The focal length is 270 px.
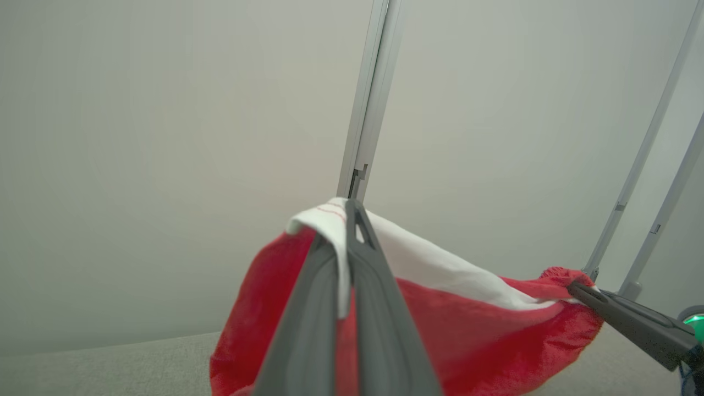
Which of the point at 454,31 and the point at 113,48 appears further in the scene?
the point at 454,31

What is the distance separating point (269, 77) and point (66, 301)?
505mm

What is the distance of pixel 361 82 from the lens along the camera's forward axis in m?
0.51

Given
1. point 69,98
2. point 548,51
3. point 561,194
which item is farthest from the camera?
point 561,194

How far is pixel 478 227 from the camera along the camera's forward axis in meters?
0.75

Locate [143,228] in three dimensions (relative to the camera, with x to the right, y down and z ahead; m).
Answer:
(-0.346, 0.063, 0.440)

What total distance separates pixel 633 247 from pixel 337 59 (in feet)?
3.80

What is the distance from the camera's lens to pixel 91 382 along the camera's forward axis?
0.20 metres

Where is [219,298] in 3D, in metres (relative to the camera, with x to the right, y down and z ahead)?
(-0.262, 0.214, 0.528)

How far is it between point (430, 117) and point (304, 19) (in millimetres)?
311

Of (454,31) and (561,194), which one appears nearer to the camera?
(454,31)

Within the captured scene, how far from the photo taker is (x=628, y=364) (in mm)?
324

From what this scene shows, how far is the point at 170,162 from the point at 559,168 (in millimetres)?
979

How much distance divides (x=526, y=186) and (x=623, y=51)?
0.48 m

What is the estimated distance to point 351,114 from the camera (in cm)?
51.6

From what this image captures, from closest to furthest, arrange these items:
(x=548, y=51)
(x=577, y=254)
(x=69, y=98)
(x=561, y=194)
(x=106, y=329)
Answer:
(x=69, y=98) → (x=106, y=329) → (x=548, y=51) → (x=561, y=194) → (x=577, y=254)

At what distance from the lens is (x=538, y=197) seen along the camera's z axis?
79.9cm

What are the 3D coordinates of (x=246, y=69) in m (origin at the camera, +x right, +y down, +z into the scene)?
(-0.168, -0.192, 0.427)

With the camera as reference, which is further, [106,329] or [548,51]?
[548,51]

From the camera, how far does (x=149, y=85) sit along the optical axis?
0.39m

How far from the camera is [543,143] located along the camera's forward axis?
73.6cm

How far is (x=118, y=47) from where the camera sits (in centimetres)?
35.7

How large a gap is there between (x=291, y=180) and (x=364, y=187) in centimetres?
15.9
